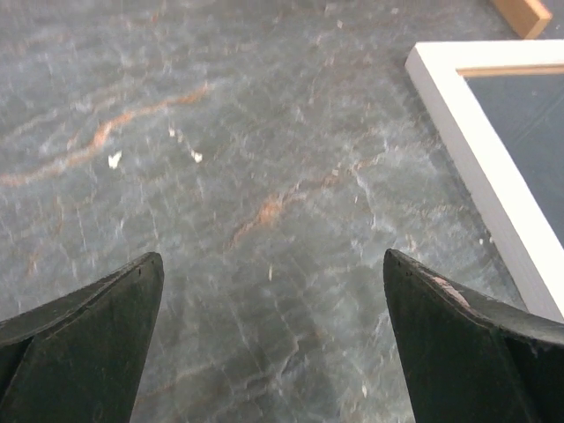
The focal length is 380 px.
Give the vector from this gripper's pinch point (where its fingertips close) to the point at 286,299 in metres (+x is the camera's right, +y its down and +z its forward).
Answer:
(0.006, 0.026, 0.045)

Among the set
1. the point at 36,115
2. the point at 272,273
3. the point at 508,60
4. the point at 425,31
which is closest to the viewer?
the point at 272,273

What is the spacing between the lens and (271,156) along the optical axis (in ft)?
0.783

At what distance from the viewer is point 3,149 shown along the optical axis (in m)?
0.216

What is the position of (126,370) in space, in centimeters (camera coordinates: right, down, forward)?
(-4.6, 4.6, 11.0)

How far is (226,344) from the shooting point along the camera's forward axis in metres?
0.180

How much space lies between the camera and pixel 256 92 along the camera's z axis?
264 millimetres

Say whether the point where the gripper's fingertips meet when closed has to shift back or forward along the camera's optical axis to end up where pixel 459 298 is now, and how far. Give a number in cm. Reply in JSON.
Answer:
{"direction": "back", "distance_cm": 5.3}

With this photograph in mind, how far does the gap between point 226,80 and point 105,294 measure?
20.3 cm

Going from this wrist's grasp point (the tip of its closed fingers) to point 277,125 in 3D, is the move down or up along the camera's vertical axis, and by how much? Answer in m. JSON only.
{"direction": "up", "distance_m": 0.076}

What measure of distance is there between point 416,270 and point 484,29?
0.317 meters

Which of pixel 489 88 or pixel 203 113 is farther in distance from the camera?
pixel 489 88

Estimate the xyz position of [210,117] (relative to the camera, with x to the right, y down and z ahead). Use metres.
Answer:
(-0.047, -0.061, 0.248)

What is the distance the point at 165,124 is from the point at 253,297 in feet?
0.408

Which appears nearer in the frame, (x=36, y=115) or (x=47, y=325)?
(x=47, y=325)

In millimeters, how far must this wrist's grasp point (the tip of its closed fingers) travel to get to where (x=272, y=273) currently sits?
53

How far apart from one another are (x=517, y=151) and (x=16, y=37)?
36.0cm

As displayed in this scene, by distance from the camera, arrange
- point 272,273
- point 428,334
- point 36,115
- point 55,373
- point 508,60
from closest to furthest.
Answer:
point 55,373, point 428,334, point 272,273, point 36,115, point 508,60

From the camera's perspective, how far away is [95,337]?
0.092 meters

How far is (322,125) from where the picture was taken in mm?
257

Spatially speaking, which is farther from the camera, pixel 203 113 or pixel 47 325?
pixel 203 113

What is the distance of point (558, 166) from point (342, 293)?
0.191 meters

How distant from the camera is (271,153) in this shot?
0.786 feet

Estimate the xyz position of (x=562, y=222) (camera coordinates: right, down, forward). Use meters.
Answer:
(0.178, 0.007, 0.242)

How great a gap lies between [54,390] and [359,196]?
0.615ft

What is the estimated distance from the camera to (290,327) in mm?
188

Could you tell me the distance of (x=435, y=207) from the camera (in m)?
0.235
